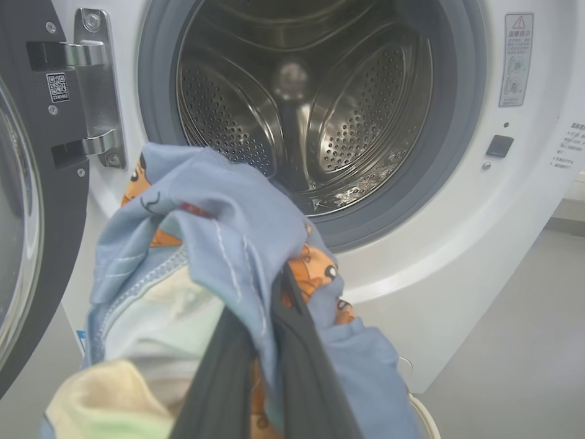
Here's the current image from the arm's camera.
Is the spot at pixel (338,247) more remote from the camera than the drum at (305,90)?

No

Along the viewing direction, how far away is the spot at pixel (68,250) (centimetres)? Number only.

26.1

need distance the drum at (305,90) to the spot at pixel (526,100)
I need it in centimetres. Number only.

39.5

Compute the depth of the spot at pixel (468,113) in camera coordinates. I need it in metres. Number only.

0.313

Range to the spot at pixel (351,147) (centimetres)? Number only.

68.8

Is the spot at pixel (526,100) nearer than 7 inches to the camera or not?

No

